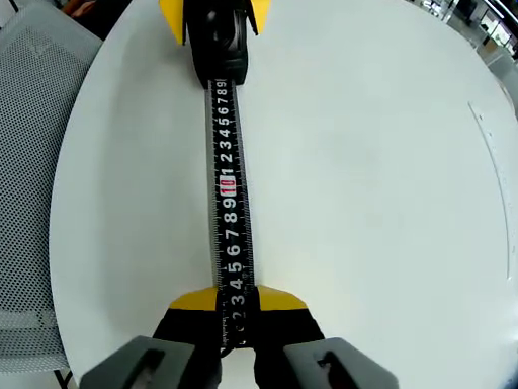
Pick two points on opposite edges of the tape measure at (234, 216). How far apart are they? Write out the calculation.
Physical size: about 2.3 cm
Endpoints: (210, 218), (249, 215)
Size in pixels = sqrt((249 - 210)^2 + (218 - 215)^2) = 39 px
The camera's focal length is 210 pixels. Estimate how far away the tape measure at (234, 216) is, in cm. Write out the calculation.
Depth = focal length * physical size / size in pixels = 210 * 2.3 / 39 = 12.4 cm
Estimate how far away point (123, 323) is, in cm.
11.9
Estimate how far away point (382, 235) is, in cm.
13.2
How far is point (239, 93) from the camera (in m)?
0.171
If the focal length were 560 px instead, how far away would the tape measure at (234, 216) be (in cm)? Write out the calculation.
Depth = focal length * physical size / size in pixels = 560 * 2.3 / 39 = 33.0 cm
